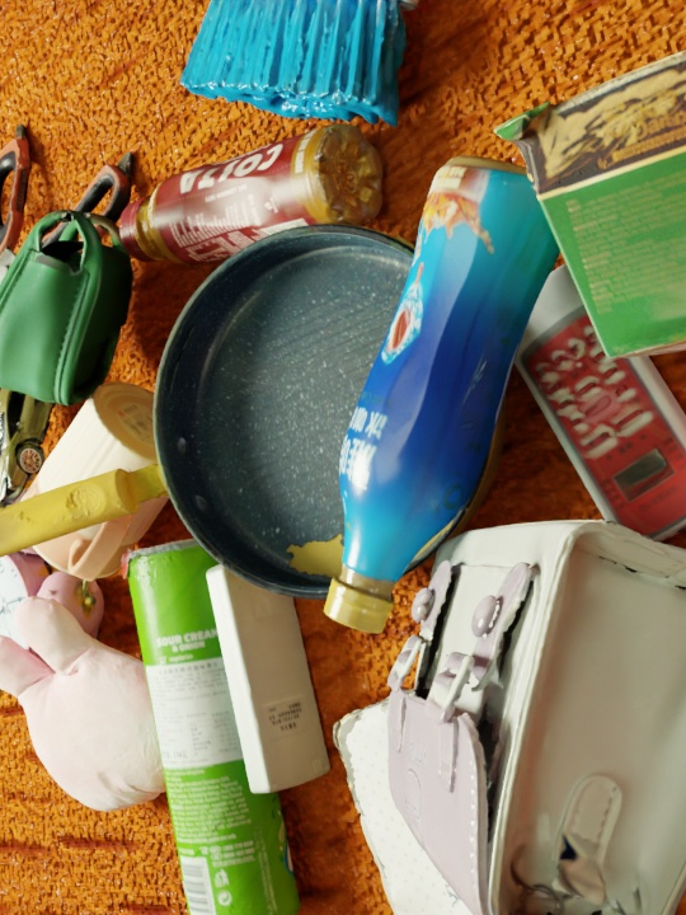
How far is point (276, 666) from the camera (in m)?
0.678
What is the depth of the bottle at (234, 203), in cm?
68.5
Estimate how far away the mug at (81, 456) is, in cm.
75.2
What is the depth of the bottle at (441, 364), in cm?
53.8
